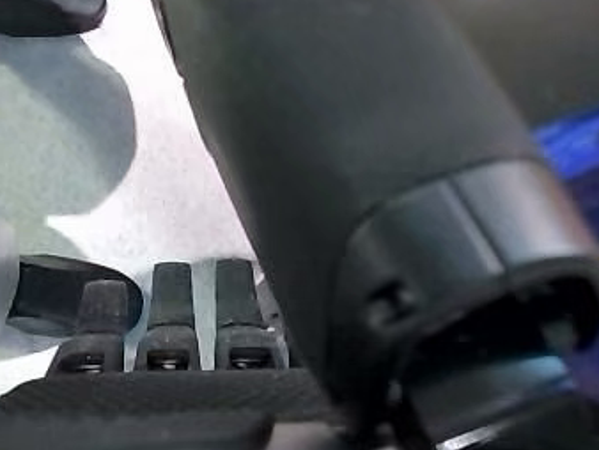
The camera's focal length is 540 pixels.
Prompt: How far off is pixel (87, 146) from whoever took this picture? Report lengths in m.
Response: 0.464

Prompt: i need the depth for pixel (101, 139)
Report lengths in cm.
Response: 47.0

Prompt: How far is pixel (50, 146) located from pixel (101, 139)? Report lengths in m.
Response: 0.045

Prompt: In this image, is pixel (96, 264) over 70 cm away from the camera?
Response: No

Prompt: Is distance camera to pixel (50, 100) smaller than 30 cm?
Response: No

